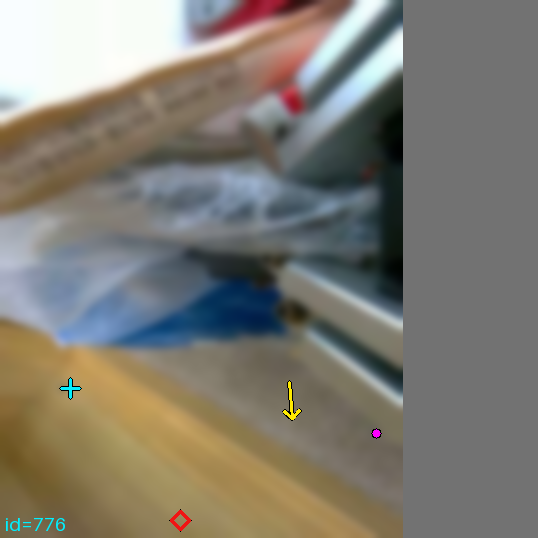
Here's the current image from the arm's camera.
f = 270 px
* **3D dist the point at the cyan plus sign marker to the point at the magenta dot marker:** 0.365 meters.
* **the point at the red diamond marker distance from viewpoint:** 0.331 meters.
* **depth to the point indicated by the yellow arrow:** 0.409 meters.
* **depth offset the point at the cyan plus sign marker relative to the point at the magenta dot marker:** 0.105 meters.
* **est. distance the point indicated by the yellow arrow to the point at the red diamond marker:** 0.166 meters.
